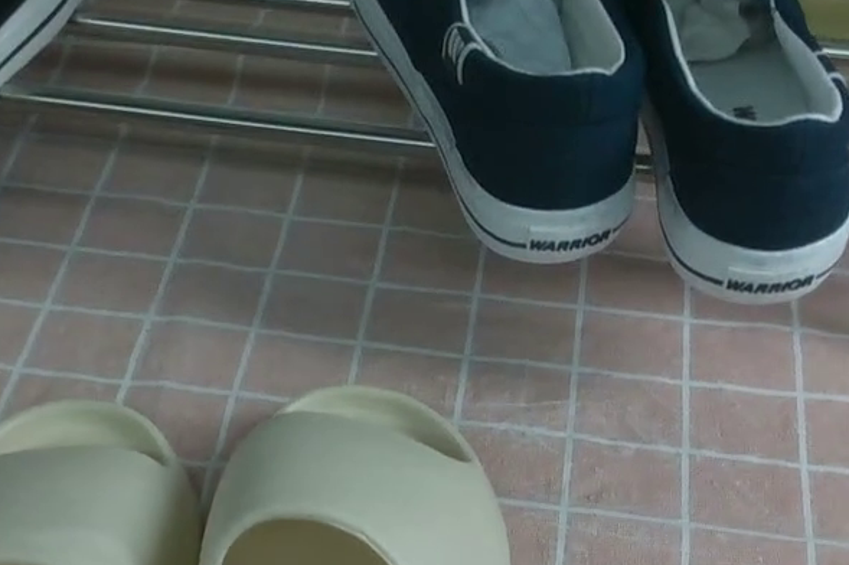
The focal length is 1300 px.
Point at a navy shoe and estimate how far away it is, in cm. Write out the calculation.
Location: (500, 38)
Endpoints: (426, 123), (622, 17)
Span in pixels = √((622 − 426)² + (123 − 17)²) = 223 px
Real span ≈ 8.2 cm
Distance from the camera = focal length × real span ÷ span in pixels = 1300 × 8.2 ÷ 223 = 47.8 cm
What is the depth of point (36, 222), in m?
0.635
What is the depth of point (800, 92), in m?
0.471
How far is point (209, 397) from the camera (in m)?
0.566
